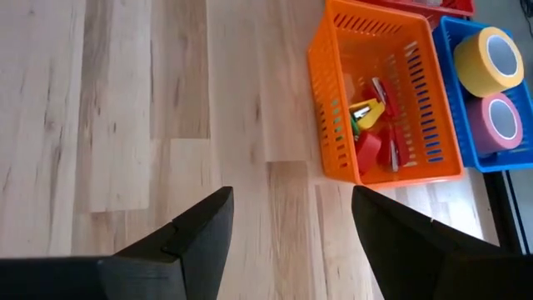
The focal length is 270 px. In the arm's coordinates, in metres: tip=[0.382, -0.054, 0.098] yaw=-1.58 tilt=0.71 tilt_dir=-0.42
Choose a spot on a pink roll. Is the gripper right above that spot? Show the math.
Pink roll: at (501, 119)
Where the gripper would land: (239, 211)
Error right in the image ≈ 0.257 m
Error up in the image ≈ 0.093 m
Image right, in the arm's axes = (cos(yaw), sin(yaw)) = (cos(-1.58), sin(-1.58)) = (-0.009, -1.000)
Image up, in the arm's axes = (-sin(yaw), cos(yaw)) = (1.000, -0.009)
Move = error right × image right + error up × image up = 0.257 × (-0.009, -1.000) + 0.093 × (1.000, -0.009) = (0.091, -0.258) m
New position = tip + move = (0.382, -0.054) + (0.091, -0.258) = (0.473, -0.312) m
Distance to move = √(0.091² + (-0.258)²) = 0.274 m
Lined up (within 0.02 m)? 0.274 ≥ 0.02, so no
